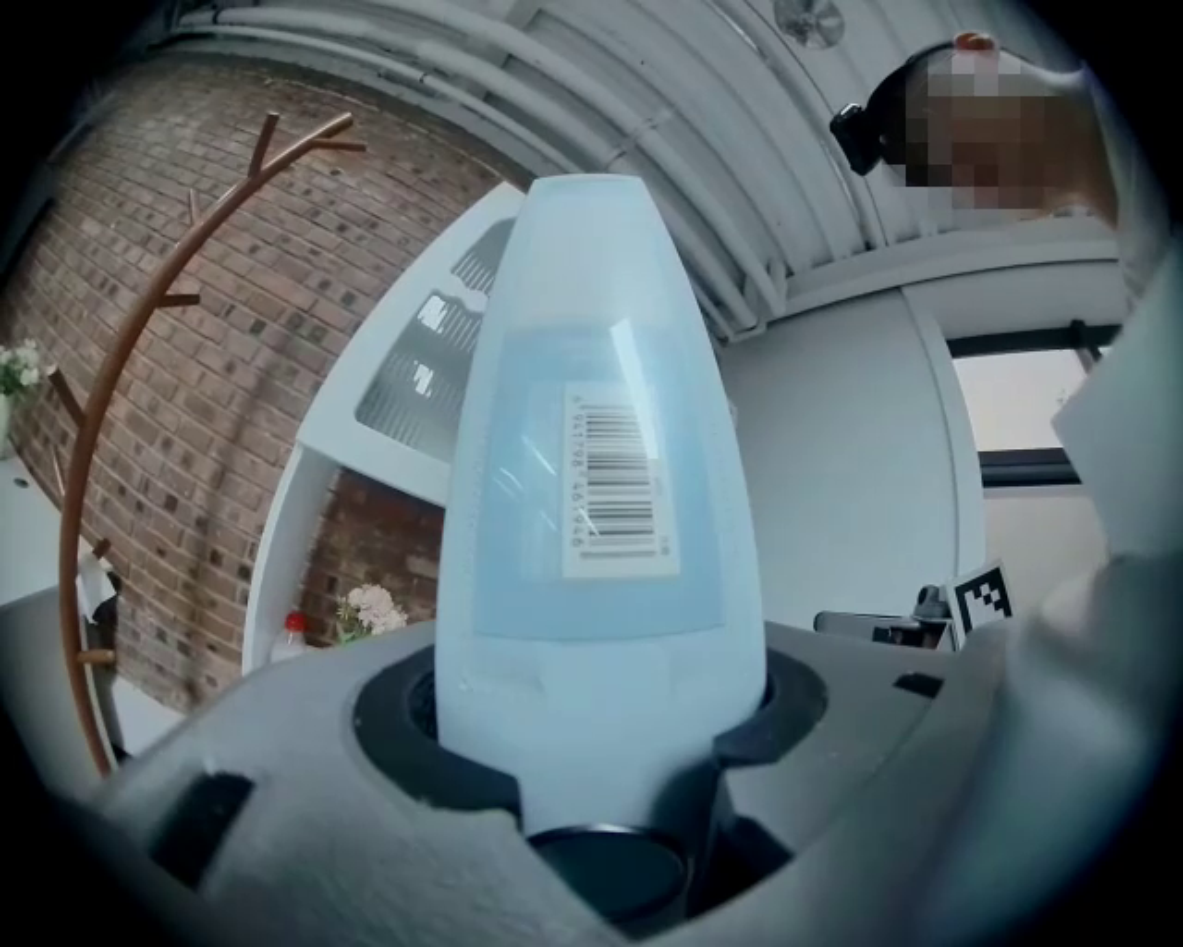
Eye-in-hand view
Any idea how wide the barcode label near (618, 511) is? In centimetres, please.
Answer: 2.6 centimetres
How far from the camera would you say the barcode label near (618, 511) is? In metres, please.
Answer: 0.066 metres
